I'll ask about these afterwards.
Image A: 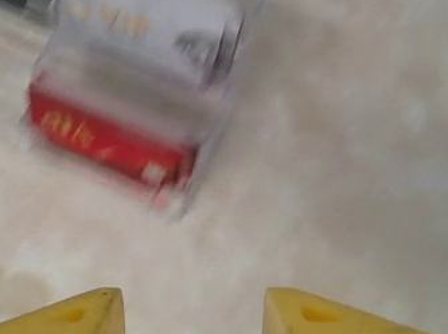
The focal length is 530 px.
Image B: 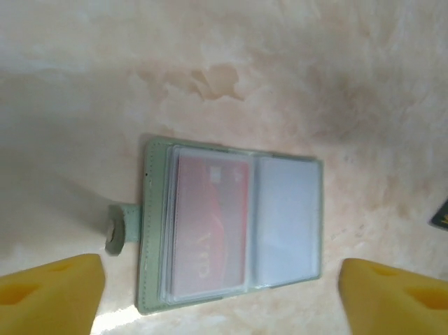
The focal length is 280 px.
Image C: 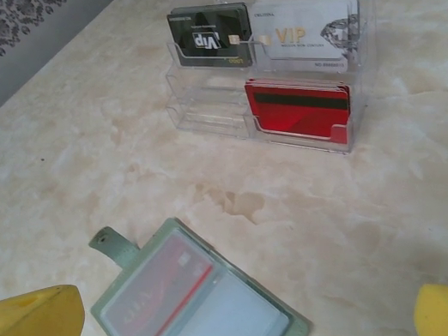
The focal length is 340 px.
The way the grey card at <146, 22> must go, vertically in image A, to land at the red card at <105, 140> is down.
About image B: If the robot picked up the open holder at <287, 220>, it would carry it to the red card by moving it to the left in the frame.
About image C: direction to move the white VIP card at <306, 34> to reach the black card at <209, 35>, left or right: left
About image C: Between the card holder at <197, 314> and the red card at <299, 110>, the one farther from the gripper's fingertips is the red card.
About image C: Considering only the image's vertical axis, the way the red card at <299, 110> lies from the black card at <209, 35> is down.
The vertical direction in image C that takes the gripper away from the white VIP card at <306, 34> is down.
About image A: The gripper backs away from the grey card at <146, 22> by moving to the right.
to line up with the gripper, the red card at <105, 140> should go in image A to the right.
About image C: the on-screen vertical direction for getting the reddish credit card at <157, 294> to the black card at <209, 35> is up
